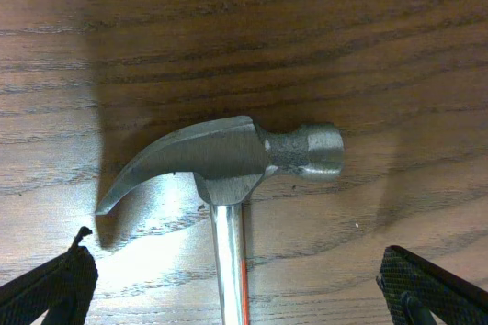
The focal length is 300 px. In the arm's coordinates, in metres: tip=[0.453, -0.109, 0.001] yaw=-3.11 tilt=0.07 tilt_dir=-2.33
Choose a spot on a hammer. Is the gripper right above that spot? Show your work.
Hammer: pixel (232, 154)
Going straight down, the gripper lands at: (234, 266)
Gap right in the picture ≈ -0.001 m
Gap up in the picture ≈ 0.041 m
Picture right, in the arm's axes = (cos(yaw), sin(yaw)) = (cos(-3.11), sin(-3.11)) = (-1.000, -0.032)
Picture up, in the arm's axes = (-sin(yaw), cos(yaw)) = (0.032, -1.000)
Move = gap right × picture right + gap up × picture up = -0.001 × (-1.000, -0.032) + 0.041 × (0.032, -1.000) = (0.002, -0.041) m
Target = tip + move = (0.453, -0.109) + (0.002, -0.041) = (0.455, -0.150) m
Distance to move = √(0.002² + (-0.041)²) = 0.041 m
Lined up (within 0.02 m)? 0.041 ≥ 0.02, so no
